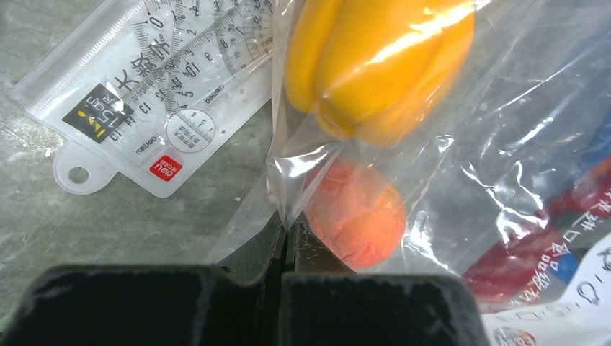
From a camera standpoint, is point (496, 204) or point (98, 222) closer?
point (98, 222)

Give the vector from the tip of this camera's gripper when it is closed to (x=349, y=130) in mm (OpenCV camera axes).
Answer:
(27, -38, -4)

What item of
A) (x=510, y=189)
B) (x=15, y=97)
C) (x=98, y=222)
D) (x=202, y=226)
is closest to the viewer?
(x=15, y=97)

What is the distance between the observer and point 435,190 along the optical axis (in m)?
0.25

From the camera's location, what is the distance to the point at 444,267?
260mm

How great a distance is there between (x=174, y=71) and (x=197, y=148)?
4.1 cm

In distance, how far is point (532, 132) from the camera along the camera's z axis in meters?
0.25

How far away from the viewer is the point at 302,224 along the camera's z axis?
4.48 inches

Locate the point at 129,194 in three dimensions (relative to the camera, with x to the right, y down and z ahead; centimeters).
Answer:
(-9.6, 1.1, 17.0)

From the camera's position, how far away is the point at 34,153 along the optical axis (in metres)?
0.14

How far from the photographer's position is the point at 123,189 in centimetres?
16.8

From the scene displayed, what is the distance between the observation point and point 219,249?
0.677ft

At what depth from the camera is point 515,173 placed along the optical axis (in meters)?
0.25

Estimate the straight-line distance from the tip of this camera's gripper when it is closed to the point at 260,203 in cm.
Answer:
5.8

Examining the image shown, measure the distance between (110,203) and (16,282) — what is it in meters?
0.07

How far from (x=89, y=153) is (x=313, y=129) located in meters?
0.11

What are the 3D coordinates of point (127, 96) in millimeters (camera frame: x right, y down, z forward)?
(-85, -37, 148)

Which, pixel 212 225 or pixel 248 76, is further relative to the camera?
pixel 212 225

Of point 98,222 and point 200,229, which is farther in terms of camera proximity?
point 200,229

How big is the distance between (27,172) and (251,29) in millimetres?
129

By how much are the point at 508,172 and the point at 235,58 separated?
227 mm

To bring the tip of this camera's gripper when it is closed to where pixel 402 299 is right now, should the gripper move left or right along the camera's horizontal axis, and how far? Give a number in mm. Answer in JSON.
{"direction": "right", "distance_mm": 16}

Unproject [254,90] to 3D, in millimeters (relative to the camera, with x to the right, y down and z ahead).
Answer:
(-28, -47, 173)

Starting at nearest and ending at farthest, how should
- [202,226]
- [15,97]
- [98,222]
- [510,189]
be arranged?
[15,97] → [98,222] → [202,226] → [510,189]

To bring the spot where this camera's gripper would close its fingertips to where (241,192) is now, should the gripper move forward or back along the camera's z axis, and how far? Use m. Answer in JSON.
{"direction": "forward", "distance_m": 0.047}

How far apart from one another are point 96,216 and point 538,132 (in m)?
0.32

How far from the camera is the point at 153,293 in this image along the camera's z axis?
1.27 inches
